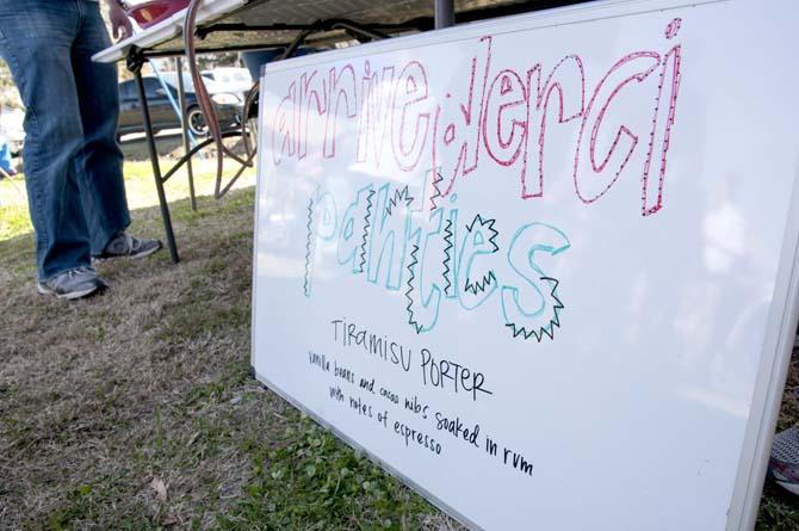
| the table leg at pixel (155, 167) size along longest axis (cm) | 75 |
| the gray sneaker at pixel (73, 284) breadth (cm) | 10 |
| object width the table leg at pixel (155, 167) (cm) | 3 |
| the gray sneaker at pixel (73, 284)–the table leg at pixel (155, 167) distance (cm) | 53 |
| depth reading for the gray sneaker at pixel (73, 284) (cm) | 276 |
